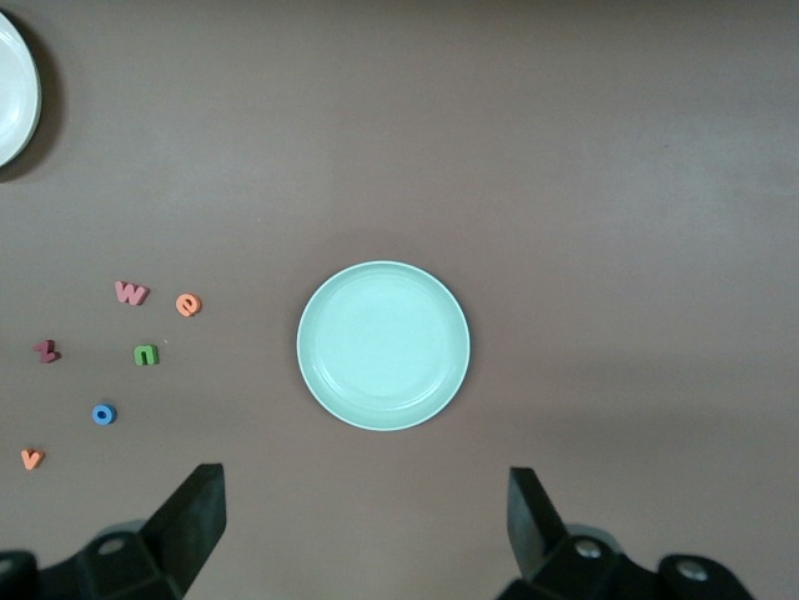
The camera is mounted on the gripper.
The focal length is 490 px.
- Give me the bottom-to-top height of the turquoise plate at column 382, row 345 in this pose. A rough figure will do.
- about 17 mm
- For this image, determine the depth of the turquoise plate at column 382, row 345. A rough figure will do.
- about 572 mm
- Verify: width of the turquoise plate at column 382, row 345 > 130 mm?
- yes
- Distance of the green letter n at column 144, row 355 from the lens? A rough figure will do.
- about 587 mm
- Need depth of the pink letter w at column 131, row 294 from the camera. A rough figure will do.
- about 576 mm
